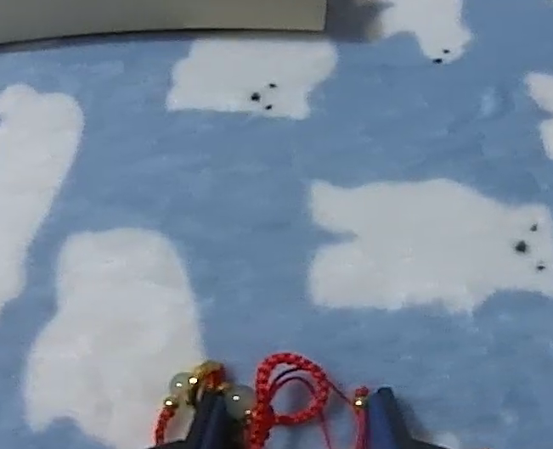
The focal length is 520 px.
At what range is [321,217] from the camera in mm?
148

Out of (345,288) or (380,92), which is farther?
(380,92)

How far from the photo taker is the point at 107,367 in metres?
0.13

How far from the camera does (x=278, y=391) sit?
0.12 m

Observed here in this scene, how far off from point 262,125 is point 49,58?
0.10m

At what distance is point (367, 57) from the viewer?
0.596 feet

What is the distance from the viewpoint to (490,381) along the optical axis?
121mm

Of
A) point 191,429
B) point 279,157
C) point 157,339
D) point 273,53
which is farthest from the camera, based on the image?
point 273,53

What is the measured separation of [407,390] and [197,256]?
6.6 centimetres

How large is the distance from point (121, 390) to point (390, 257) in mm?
80

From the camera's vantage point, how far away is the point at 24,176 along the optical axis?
16.1 cm

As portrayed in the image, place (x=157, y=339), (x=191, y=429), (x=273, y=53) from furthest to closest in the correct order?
(x=273, y=53) → (x=157, y=339) → (x=191, y=429)

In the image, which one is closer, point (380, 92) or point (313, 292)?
point (313, 292)

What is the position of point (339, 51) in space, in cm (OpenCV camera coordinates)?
(2.3, -6.4, 18.4)

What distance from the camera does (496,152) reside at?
0.517 ft

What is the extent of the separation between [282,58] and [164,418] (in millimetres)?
128

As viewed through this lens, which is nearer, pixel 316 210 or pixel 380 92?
pixel 316 210

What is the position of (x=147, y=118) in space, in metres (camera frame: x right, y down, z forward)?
(-0.044, -0.036, 0.171)

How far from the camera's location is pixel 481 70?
0.18m

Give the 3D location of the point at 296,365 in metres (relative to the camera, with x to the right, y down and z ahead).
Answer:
(0.005, 0.034, 0.124)

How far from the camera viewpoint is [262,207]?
5.93 inches
